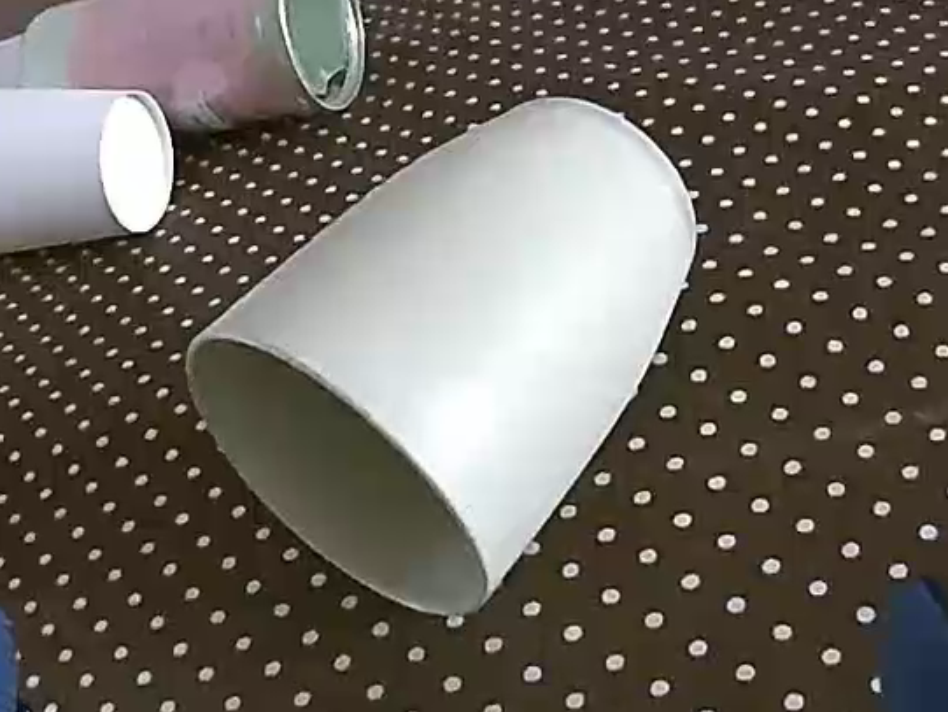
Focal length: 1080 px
Do you know how wide the white paper cup near x=435, y=367 is?
(A) 7.1 cm
(B) 3.8 cm
A
Range to the white paper cup near x=435, y=367?
(A) 19.2 cm
(B) 9.5 cm
A
how long the white paper cup near x=435, y=367 is?
(A) 26.2 cm
(B) 12.3 cm
(C) 5.8 cm
B
